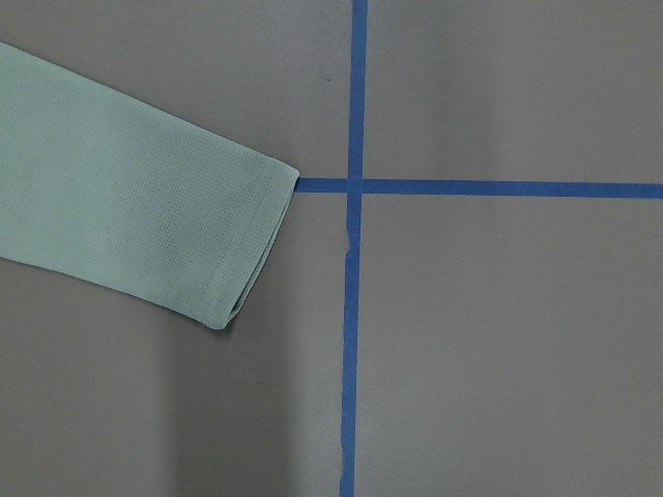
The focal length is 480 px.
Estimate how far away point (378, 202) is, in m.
0.33
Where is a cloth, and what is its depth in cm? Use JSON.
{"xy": [127, 199], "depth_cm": 33.7}
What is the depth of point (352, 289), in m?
0.33
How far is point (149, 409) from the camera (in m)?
0.34
